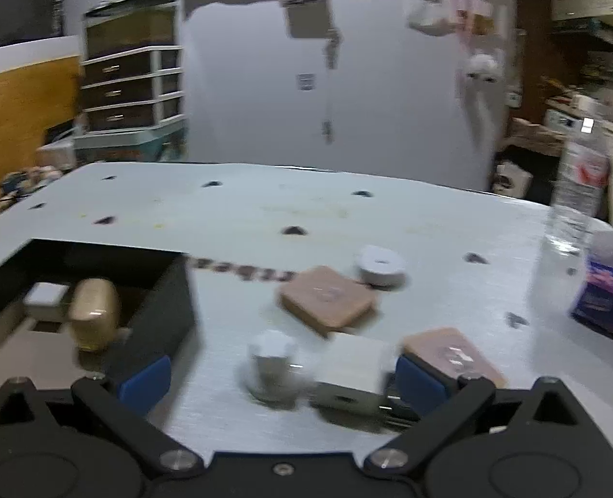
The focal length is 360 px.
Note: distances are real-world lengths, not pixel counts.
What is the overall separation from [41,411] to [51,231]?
1.676 ft

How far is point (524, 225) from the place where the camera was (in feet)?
1.611

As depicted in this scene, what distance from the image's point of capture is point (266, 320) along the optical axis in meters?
0.305

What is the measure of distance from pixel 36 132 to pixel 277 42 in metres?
0.968

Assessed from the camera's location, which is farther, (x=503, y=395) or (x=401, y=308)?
(x=401, y=308)

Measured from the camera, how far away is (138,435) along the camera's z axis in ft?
0.187

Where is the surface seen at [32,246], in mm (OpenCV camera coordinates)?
(-278, -6, 288)

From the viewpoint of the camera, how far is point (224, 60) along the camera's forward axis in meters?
1.109

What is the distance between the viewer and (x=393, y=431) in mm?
211

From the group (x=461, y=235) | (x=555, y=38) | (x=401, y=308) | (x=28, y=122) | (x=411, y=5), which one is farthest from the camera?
(x=555, y=38)

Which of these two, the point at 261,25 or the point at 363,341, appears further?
the point at 261,25

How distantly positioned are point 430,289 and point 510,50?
3.359ft

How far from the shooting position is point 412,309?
323mm

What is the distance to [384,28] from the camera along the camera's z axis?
95.1 cm

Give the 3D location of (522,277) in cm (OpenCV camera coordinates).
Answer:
(25.5, 3.1, 36.8)

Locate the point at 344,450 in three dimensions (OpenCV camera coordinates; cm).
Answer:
(2.5, 12.6, 20.0)

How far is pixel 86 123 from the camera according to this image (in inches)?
45.68

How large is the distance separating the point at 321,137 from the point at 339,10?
1.445 feet

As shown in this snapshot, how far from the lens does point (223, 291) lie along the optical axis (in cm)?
33.9

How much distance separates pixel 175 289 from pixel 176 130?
110.7 cm

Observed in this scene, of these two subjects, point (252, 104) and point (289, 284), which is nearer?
point (289, 284)

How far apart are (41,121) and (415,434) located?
1549 millimetres

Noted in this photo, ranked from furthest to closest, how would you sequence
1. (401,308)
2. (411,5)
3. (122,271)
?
1. (411,5)
2. (401,308)
3. (122,271)
